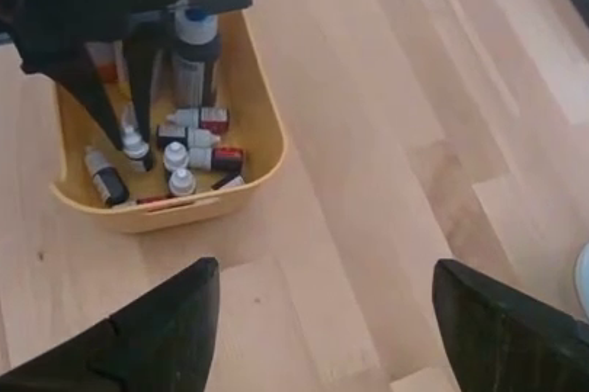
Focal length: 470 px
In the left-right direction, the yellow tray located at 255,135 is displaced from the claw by 3.9 cm left.
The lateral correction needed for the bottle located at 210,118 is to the left.
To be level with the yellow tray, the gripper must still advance 25.5 cm.
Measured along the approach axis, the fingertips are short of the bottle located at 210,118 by 27.4 cm.
